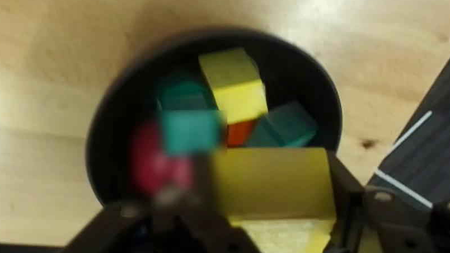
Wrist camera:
End to end, the yellow five-sided block located at (229, 68) spans about 5 cm.
Looking through the camera, the green block located at (286, 129) is about 29 cm away.
The yellow five-sided block located at (229, 68) has a width of 3 cm.
